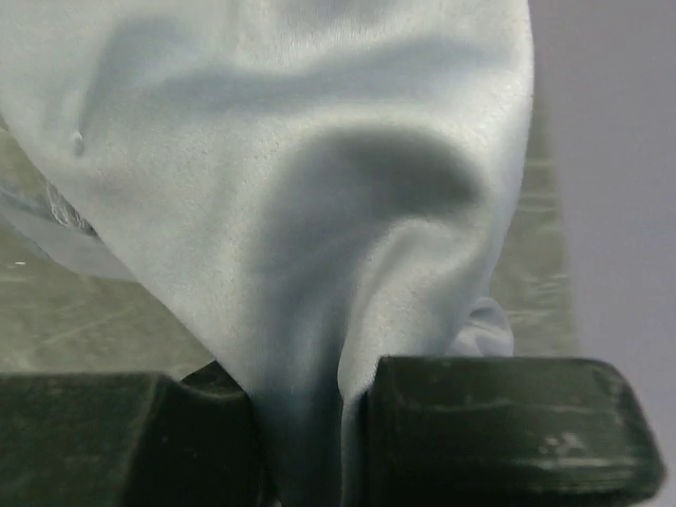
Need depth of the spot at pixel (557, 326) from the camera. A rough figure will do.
I'd estimate 59 centimetres.
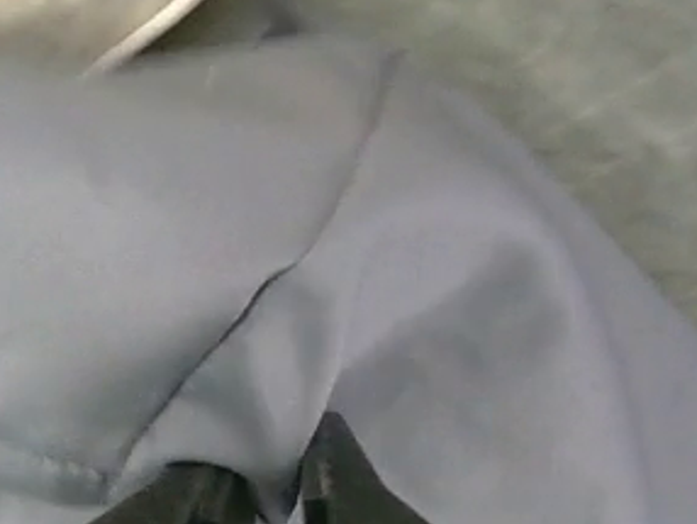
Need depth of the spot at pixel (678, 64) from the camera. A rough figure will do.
I'd estimate 24 centimetres.
